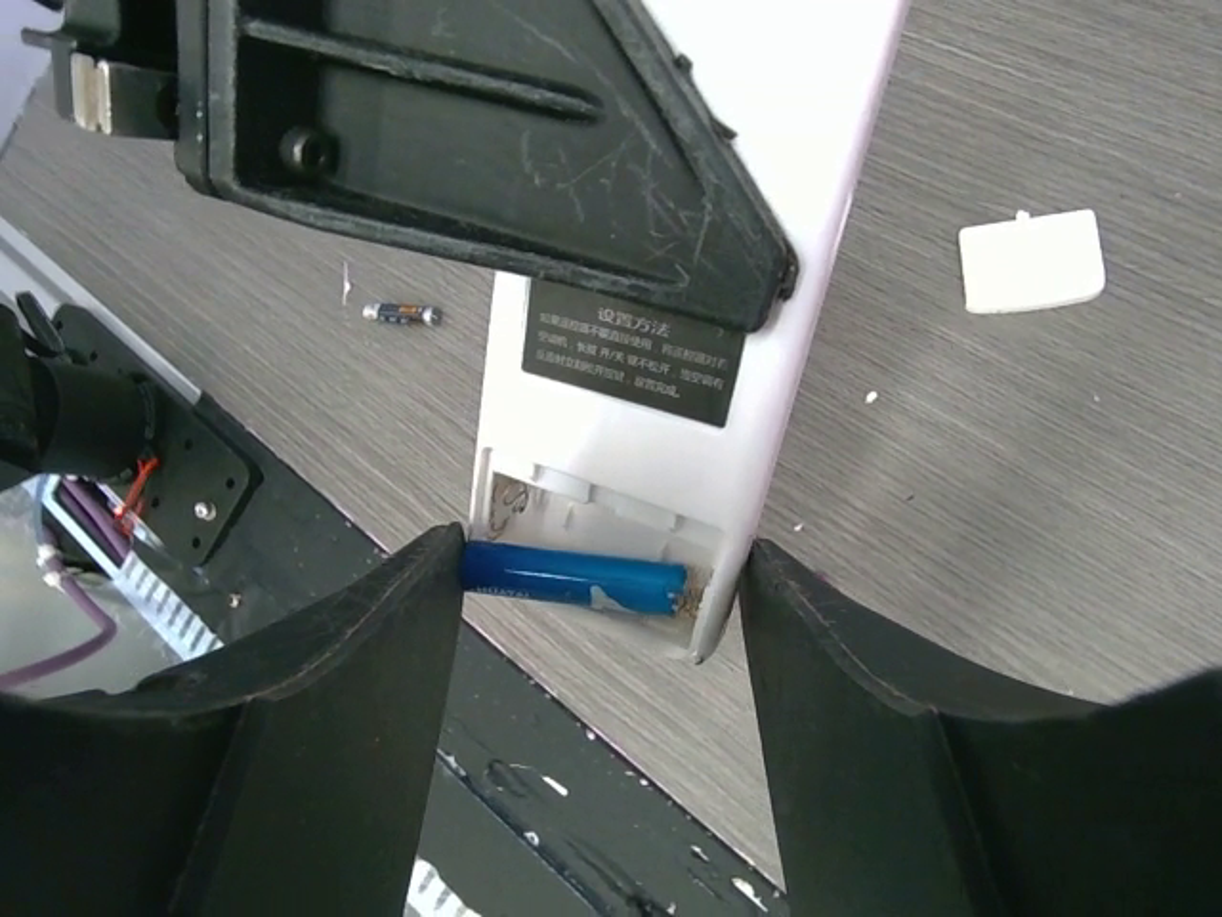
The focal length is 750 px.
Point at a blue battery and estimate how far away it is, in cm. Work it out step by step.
Position in the image: (646, 587)
Opposite edges: (462, 565), (682, 592)
Apparent size = sqrt((682 - 462)^2 + (592 - 565)^2) = 222 px
True size: about 4.1 cm
Depth = focal length * true size / apparent size = 750 * 4.1 / 222 = 13.9 cm
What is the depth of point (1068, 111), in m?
0.293
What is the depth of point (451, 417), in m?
0.375
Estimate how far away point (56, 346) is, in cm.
44.4
